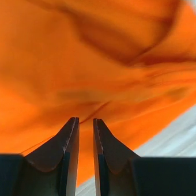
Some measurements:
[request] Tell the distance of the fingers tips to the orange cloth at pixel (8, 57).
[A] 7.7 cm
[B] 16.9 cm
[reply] A
